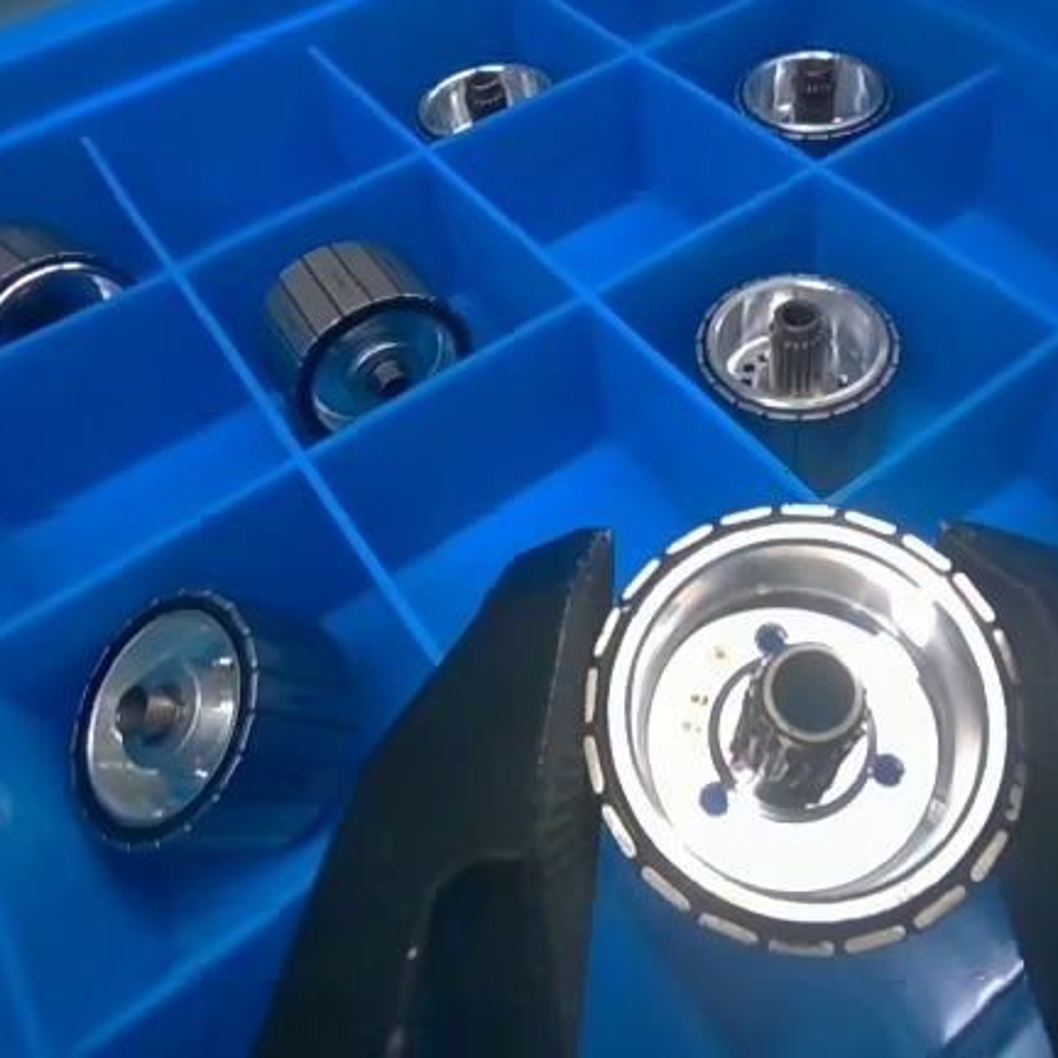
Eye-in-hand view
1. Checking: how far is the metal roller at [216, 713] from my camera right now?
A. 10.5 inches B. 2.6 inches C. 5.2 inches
C
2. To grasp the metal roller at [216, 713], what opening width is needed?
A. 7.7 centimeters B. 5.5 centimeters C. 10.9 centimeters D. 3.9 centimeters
D
